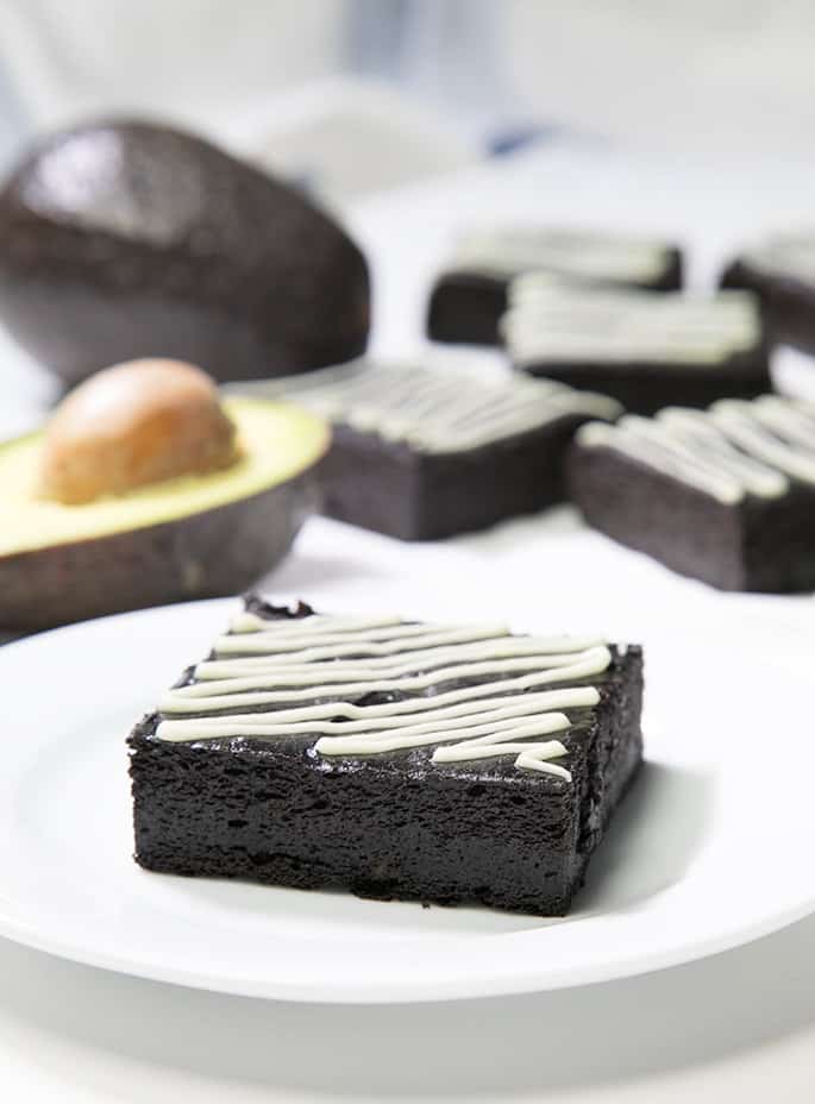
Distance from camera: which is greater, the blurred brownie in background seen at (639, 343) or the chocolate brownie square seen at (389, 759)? I think the blurred brownie in background.
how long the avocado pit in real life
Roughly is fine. Estimated 32mm.
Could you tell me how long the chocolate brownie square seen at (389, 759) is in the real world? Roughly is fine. My estimate is 69mm.
